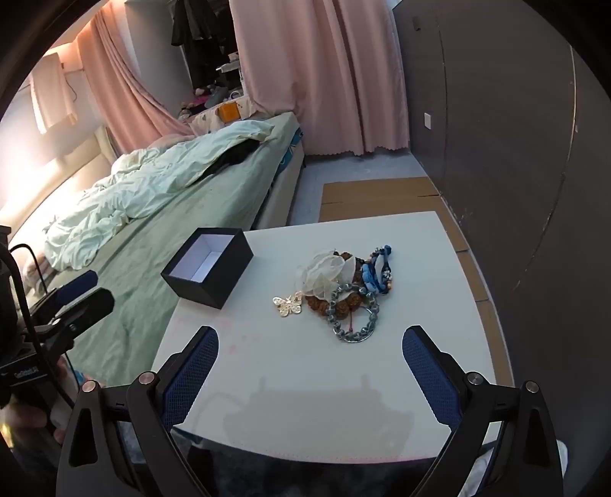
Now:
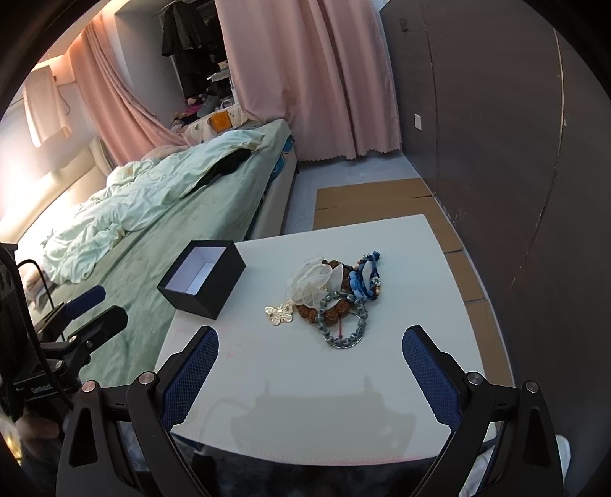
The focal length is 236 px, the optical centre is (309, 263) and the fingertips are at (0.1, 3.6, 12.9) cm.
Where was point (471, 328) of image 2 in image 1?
[482, 328]
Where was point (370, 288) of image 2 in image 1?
[382, 282]
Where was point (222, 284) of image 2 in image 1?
[228, 273]
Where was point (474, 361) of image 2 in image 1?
[484, 360]
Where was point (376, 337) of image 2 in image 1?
[386, 332]
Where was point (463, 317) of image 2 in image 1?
[474, 317]
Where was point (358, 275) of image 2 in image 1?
[371, 268]
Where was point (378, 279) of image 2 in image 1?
[389, 273]
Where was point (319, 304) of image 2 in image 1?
[330, 296]
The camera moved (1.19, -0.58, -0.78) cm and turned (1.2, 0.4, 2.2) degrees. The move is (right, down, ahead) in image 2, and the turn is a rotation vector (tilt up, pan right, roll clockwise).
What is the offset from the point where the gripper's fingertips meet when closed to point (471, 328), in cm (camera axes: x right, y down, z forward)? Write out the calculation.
In image 1: (482, 328)
Lens distortion: too large to triangulate
Estimated depth ≈ 21.6 cm
Right of the camera ≈ 18.5 cm
Down from the camera ≈ 7.5 cm
Offset = (right, down, depth) − fingertips = (18.5, 7.5, 21.6) − (0.1, 3.6, 12.9) = (18.4, 3.9, 8.7) cm
If I closed now, would that point be between the fingertips? no
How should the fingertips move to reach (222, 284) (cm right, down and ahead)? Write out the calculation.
In image 1: (228, 273)
Lens distortion: small
Corrected for the turn = (228, 273) rotated by (-1.2, -0.4, -2.2) degrees = (227, 281)
Shift in x = 227 − 222 = 5 px, too small to triangulate
Estimated depth ≈ 34.0 cm
Right of the camera ≈ -13.1 cm
Down from the camera ≈ 3.2 cm
Offset = (right, down, depth) − fingertips = (-13.1, 3.2, 34.0) − (0.1, 3.6, 12.9) = (-13.2, -0.4, 21.1) cm
If I closed now, would that point be between the fingertips? no
